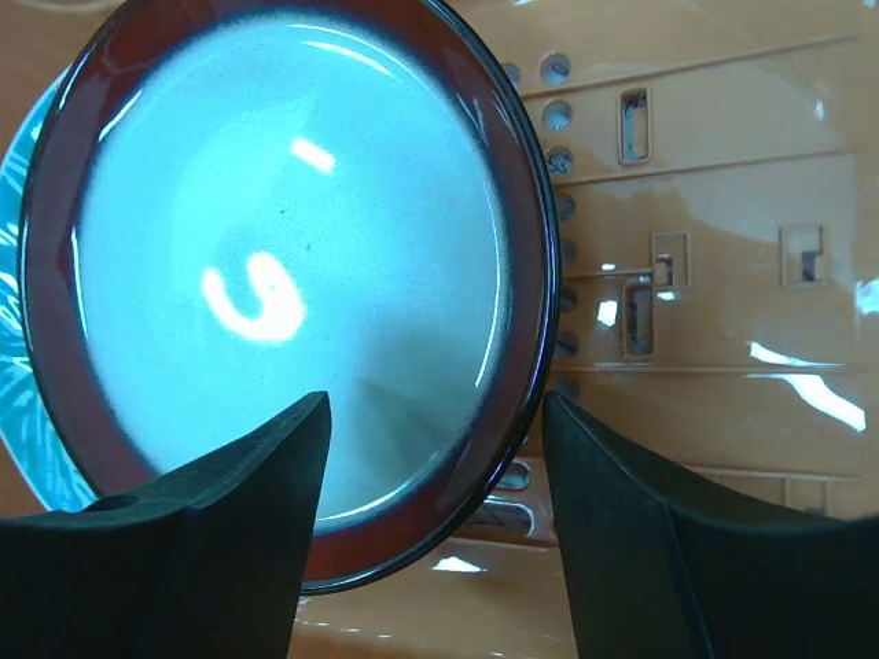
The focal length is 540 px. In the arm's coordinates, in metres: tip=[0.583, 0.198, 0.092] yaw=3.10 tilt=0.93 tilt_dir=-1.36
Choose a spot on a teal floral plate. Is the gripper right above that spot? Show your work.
Teal floral plate: at (21, 413)
Going straight down, the gripper lands at: (445, 401)
Gap right in the picture ≈ -0.182 m
Gap up in the picture ≈ -0.012 m
Picture right, in the arm's axes = (cos(yaw), sin(yaw)) = (cos(3.10), sin(3.10)) = (-0.999, 0.042)
Picture up, in the arm's axes = (-sin(yaw), cos(yaw)) = (-0.042, -0.999)
Move = gap right × picture right + gap up × picture up = -0.182 × (-0.999, 0.042) + (-0.012) × (-0.042, -0.999) = (0.182, 0.004) m
New position = tip + move = (0.583, 0.198) + (0.182, 0.004) = (0.765, 0.202) m
Distance to move = √(0.182² + 0.004²) = 0.182 m
Lined up (within 0.02 m)? 0.182 ≥ 0.02, so no
